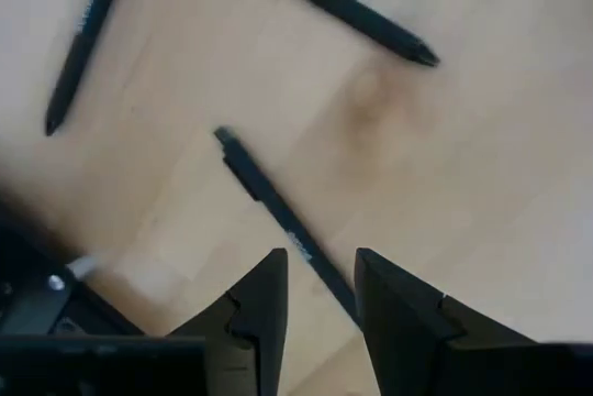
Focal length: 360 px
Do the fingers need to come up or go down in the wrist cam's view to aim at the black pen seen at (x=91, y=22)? Up
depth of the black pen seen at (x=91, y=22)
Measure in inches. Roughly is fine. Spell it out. Seven inches
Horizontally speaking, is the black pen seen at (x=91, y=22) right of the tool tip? No
